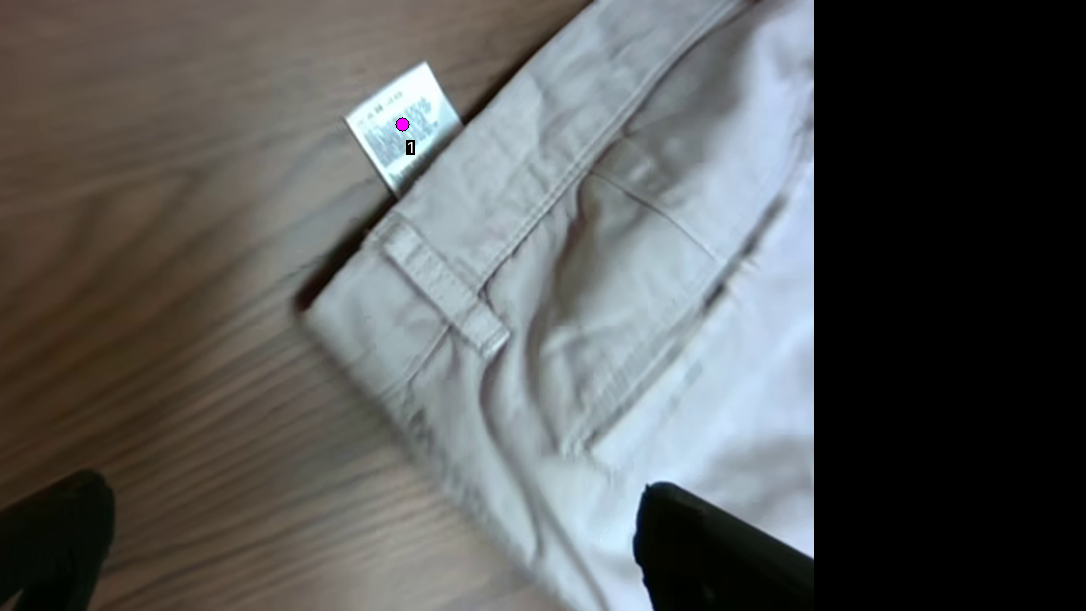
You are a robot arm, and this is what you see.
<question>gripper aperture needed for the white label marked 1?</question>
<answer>3.8 cm.</answer>
